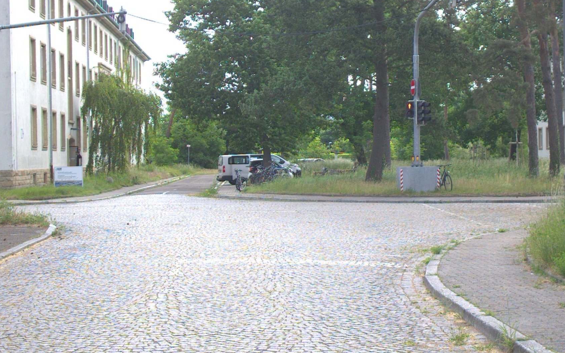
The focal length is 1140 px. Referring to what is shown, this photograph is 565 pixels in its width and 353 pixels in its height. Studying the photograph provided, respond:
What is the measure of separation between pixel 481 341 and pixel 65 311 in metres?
4.22

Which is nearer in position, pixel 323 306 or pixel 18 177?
pixel 323 306

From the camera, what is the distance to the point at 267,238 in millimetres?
21090

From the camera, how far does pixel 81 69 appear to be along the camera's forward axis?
231 feet

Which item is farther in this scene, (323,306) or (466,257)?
(466,257)

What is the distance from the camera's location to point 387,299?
1254cm

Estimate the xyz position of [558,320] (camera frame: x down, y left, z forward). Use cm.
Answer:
(126, -242, 1005)

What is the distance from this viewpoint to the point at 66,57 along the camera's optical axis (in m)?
64.6

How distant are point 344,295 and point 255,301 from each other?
3.96 ft

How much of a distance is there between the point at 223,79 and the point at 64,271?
46.7 meters

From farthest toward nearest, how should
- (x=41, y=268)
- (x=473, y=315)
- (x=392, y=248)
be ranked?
1. (x=392, y=248)
2. (x=41, y=268)
3. (x=473, y=315)

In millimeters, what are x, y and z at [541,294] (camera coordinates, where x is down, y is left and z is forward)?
(1220, -2689, 11885)

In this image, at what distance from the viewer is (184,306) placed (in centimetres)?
1154

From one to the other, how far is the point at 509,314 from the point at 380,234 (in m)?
11.9

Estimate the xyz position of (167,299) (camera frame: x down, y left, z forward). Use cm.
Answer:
(131, 123, 1224)

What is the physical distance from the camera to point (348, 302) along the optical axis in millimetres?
12230

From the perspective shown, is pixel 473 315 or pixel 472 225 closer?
pixel 473 315

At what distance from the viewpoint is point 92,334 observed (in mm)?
9846

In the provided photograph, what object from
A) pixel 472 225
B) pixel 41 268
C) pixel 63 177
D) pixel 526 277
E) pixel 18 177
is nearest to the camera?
pixel 526 277

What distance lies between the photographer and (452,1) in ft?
137

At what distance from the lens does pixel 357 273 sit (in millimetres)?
15357

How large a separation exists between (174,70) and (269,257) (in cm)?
4715

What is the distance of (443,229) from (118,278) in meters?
11.0
